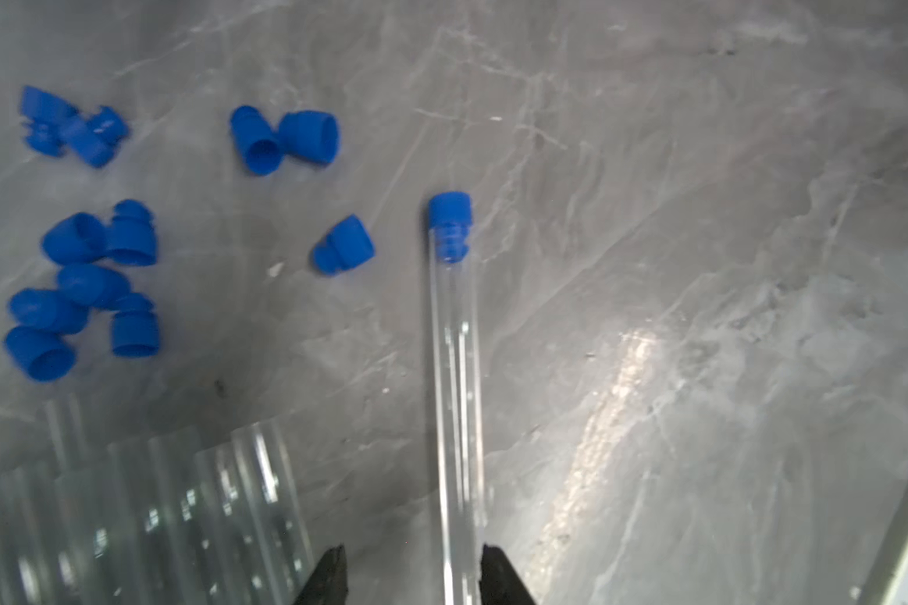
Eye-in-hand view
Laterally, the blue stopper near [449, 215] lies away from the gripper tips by 1 cm right.
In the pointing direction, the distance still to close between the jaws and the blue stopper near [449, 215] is 8 cm.
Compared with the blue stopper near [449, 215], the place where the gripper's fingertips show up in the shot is lower.
